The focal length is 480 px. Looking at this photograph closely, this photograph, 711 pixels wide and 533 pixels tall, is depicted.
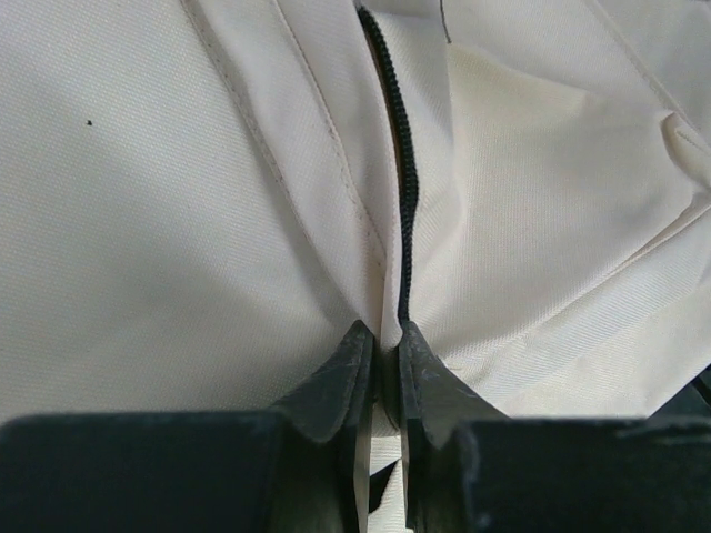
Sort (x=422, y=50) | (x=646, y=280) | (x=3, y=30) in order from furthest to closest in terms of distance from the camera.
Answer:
(x=646, y=280), (x=422, y=50), (x=3, y=30)

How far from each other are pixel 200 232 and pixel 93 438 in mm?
111

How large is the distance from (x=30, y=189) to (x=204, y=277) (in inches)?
1.87

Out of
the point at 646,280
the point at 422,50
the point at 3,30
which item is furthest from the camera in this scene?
the point at 646,280

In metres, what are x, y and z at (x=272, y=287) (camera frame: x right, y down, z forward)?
(-0.024, 0.006, 0.144)

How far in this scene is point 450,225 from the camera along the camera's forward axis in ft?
0.55

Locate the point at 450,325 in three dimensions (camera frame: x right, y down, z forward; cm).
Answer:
(3.3, 2.0, 16.2)

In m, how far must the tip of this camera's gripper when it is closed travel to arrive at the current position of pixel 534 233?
0.07

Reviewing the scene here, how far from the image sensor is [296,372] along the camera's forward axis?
14.3 cm

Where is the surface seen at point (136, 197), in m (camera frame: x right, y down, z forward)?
(-0.060, -0.019, 0.137)

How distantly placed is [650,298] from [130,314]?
0.632 ft

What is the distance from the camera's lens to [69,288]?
0.13m

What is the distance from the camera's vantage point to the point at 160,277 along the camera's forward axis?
13.6 centimetres

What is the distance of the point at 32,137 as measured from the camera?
129 mm

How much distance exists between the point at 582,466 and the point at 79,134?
0.473ft

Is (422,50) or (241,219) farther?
(422,50)

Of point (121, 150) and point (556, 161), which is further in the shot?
point (556, 161)

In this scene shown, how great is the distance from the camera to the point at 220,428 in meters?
0.03

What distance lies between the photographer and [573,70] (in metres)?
0.20

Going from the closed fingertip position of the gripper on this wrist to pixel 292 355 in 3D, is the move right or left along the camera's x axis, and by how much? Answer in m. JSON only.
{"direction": "left", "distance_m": 0.028}

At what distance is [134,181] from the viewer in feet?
0.45

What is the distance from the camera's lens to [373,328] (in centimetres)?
14.7

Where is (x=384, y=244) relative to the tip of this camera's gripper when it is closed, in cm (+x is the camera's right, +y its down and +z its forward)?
(-0.1, -2.7, 0.0)

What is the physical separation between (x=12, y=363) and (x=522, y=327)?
15.0 centimetres

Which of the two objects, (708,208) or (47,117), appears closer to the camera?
(47,117)

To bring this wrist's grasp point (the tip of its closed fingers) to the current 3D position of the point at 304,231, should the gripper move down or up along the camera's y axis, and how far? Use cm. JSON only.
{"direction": "up", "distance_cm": 3.1}

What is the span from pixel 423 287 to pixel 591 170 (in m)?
0.10
